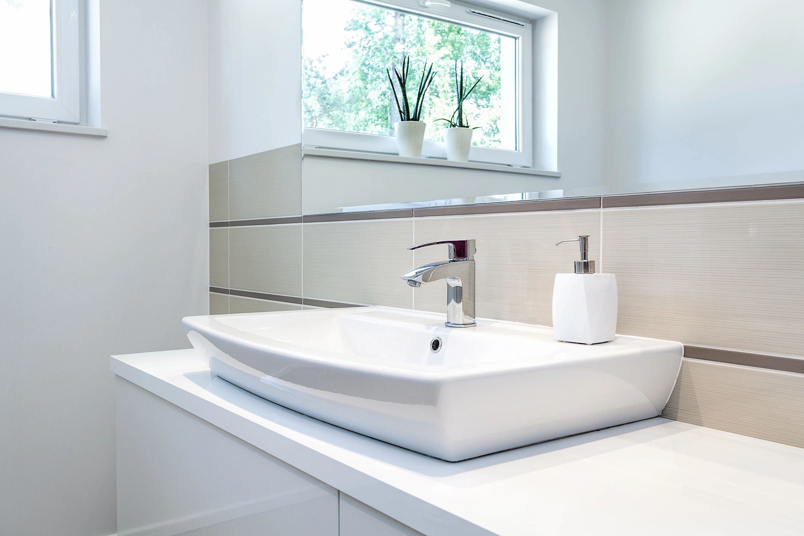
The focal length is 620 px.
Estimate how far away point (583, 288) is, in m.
0.789
